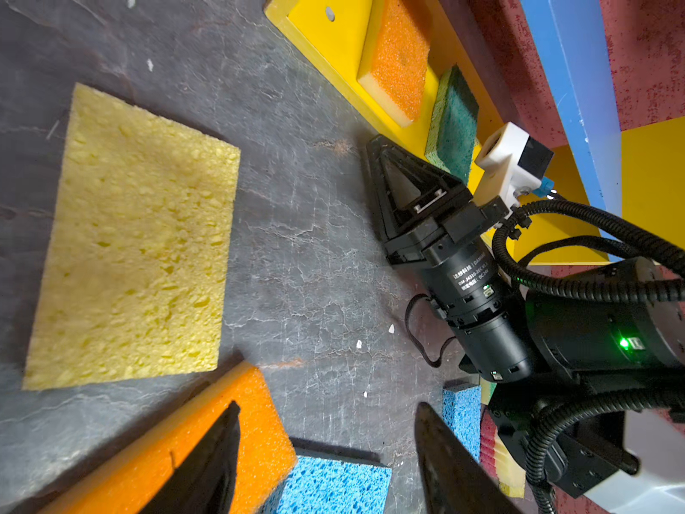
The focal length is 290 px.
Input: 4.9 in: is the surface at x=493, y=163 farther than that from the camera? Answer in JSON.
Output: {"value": true}
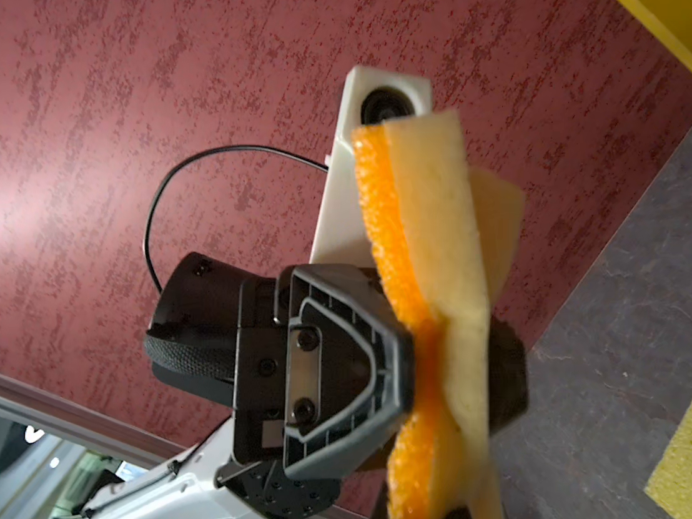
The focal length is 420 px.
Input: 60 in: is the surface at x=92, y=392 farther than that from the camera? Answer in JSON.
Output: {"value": false}
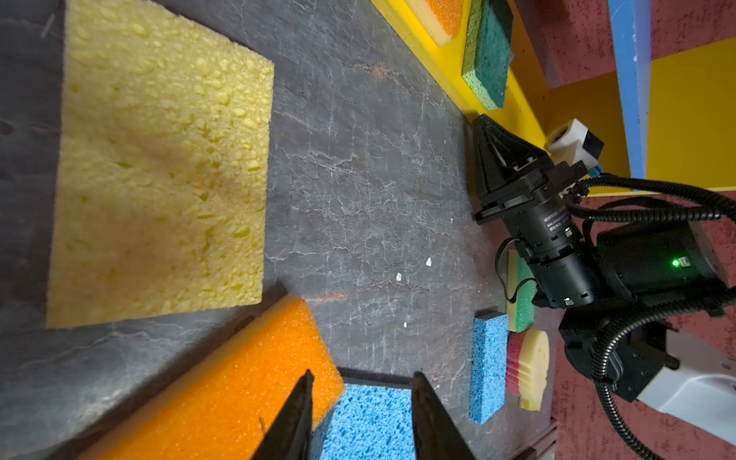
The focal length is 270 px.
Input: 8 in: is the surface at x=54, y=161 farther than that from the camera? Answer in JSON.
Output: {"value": false}
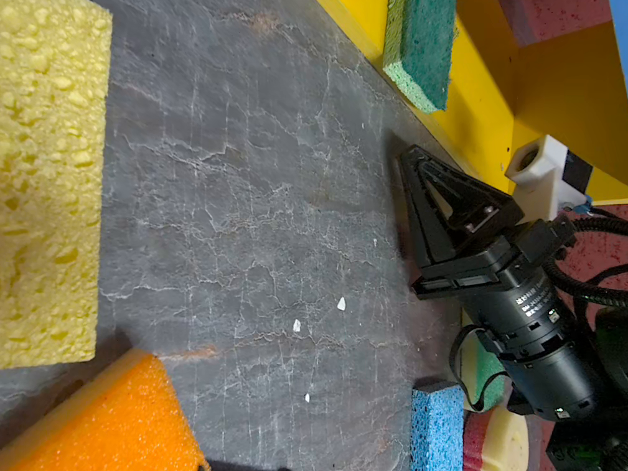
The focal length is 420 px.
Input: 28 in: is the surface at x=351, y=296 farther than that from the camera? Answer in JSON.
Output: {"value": false}
